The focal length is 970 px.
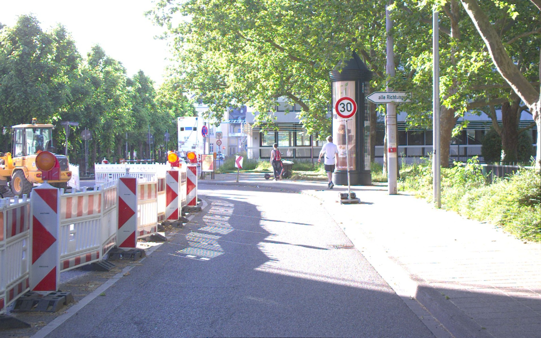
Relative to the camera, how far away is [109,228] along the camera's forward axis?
12.8 metres

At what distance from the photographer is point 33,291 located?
31.4ft

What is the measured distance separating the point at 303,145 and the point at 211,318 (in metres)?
66.9

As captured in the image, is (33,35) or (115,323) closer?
(115,323)

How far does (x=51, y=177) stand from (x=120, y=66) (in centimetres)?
4295

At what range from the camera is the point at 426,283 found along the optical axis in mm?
10812

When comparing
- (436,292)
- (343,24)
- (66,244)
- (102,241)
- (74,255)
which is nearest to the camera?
(66,244)

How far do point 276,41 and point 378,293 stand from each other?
28.6 meters

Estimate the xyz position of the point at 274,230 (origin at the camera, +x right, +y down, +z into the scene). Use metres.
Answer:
(0.11, 1.30, 19.50)

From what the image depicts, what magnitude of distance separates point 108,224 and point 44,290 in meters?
3.26

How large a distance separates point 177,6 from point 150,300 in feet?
97.0

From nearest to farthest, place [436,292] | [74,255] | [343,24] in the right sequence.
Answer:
[436,292] → [74,255] → [343,24]

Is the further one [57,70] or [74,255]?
[57,70]

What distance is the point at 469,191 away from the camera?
2238 centimetres

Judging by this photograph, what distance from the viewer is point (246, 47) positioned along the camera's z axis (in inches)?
1698

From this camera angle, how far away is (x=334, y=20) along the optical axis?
30.1m

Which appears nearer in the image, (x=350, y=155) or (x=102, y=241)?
(x=102, y=241)

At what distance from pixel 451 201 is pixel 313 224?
16.0ft

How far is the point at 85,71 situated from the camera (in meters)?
64.6

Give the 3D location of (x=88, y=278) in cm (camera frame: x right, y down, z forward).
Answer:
(-221, 138, 1183)

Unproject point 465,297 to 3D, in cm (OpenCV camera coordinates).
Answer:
(196, 131, 960)

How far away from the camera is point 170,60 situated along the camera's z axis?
194ft

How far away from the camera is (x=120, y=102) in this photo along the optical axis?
2811 inches
